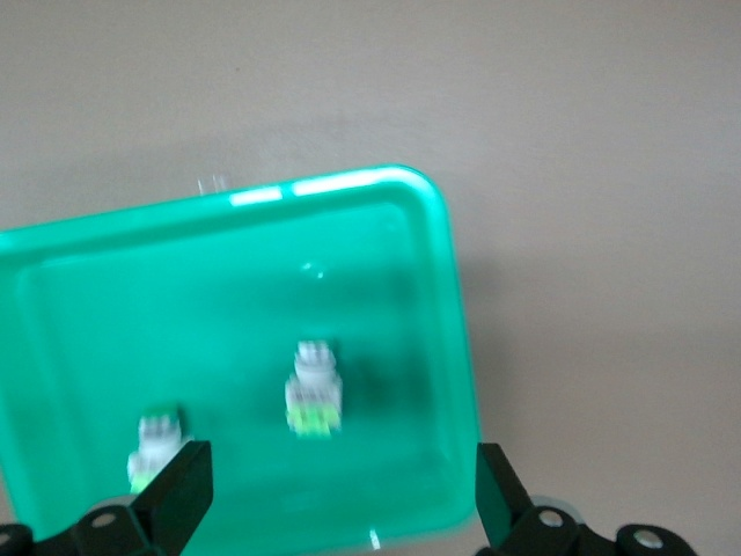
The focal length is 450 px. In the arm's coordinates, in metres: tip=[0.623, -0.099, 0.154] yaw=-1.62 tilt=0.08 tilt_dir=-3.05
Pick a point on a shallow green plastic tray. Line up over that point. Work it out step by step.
Shallow green plastic tray: pixel (183, 301)
Spot straight below the gripper: (357, 329)
Gap right in the image ≈ -0.126 m
Gap up in the image ≈ 0.024 m
Image right, in the arm's axes = (cos(yaw), sin(yaw)) = (cos(-1.62), sin(-1.62)) = (-0.049, -0.999)
Image up, in the arm's axes = (-sin(yaw), cos(yaw)) = (0.999, -0.049)
Move = gap right · image right + gap up · image up = -0.126 · (-0.049, -0.999) + 0.024 · (0.999, -0.049) = (0.030, 0.125) m
Target = tip + move = (0.623, -0.099) + (0.030, 0.125) = (0.653, 0.026) m
Distance to move = √(0.030² + 0.125²) = 0.129 m
Lined up before the move (within 0.02 m)? 0.129 ≥ 0.02, so no
